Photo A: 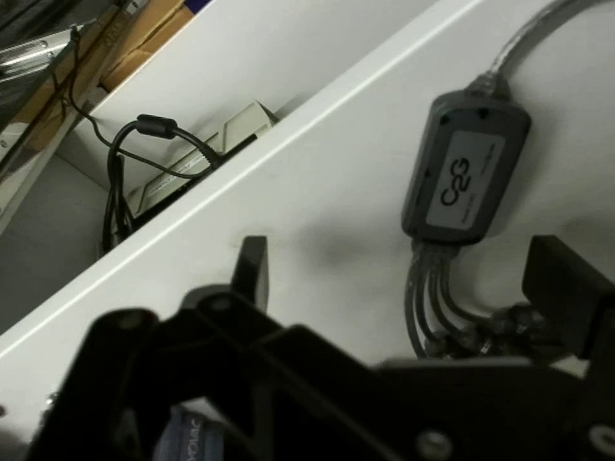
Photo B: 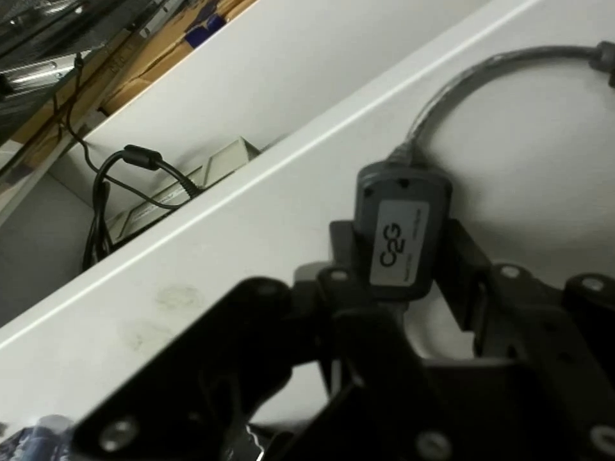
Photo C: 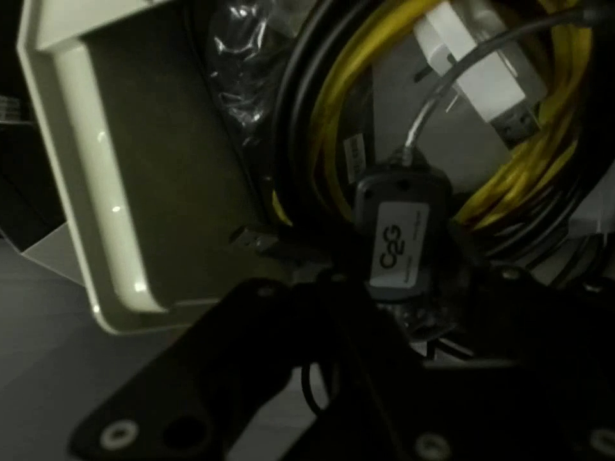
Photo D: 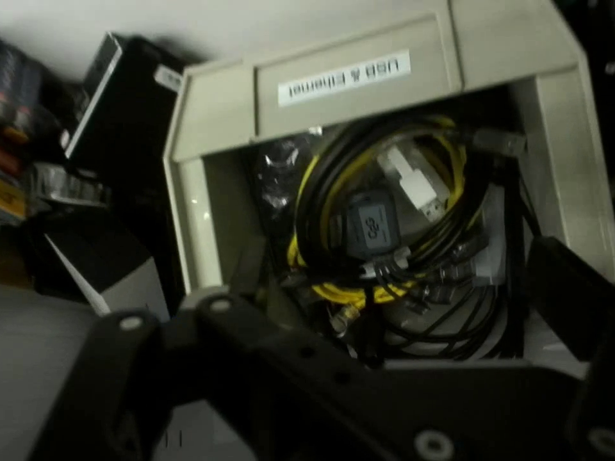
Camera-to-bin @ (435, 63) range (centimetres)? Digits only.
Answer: 21.7
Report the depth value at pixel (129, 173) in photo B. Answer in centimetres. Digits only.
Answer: 47.1
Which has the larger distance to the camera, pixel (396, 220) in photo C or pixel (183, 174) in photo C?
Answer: pixel (183, 174) in photo C
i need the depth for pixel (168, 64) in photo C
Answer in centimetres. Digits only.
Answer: 18.5
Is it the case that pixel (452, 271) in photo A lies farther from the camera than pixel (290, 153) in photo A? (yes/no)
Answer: Yes
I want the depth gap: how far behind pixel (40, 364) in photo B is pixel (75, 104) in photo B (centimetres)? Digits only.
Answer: 34.2
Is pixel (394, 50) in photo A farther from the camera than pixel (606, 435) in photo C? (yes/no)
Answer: Yes
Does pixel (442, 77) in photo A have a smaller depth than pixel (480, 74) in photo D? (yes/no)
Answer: Yes
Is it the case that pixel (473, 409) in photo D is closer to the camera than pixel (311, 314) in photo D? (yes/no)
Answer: Yes
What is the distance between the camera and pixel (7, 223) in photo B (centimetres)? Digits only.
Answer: 42.4
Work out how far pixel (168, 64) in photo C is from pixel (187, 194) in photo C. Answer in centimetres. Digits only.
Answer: 5.1
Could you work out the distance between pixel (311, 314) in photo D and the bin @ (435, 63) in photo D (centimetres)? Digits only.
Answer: 20.5
